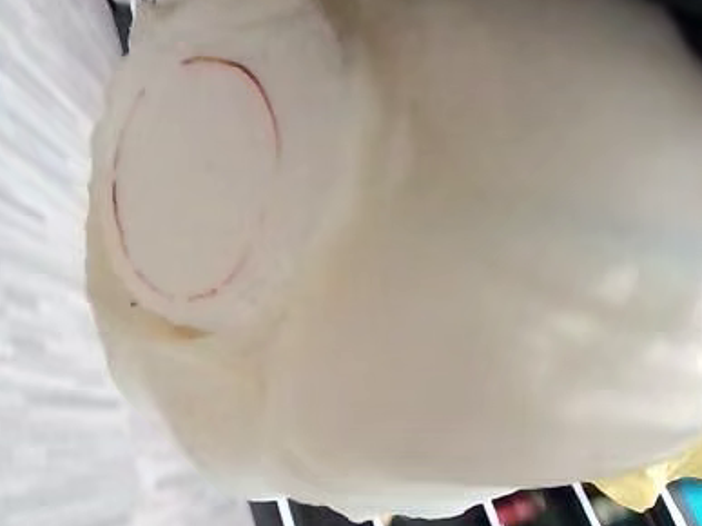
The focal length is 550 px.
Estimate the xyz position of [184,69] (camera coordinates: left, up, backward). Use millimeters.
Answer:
(22, 25, -72)

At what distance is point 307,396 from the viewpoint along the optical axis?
0.231ft

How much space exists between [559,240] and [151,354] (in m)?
0.055

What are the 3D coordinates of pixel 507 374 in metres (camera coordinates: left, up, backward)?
(-0.018, -0.013, -0.064)

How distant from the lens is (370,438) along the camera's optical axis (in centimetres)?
6.9

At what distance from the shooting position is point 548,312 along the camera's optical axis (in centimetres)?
6.4

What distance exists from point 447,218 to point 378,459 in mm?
32

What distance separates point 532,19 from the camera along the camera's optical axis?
0.062 meters

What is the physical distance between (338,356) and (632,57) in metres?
0.049

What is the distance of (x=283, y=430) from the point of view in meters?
0.073

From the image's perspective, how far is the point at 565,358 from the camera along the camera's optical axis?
0.066m

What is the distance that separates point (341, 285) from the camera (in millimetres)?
68

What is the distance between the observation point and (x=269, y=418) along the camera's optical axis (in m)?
0.073

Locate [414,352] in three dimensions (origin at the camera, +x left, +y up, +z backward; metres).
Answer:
(-0.008, -0.011, -0.066)

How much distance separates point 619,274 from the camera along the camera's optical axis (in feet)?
0.210

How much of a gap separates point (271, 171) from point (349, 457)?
3.8 cm
